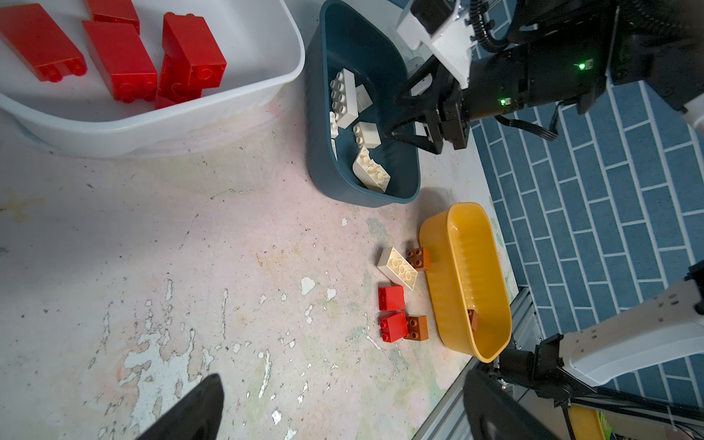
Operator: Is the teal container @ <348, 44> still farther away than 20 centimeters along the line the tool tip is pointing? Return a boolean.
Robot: True
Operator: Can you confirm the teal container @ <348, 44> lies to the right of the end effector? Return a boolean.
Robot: True
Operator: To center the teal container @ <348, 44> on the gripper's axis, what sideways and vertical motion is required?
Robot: 1.3 centimeters to the right, 16.5 centimeters up
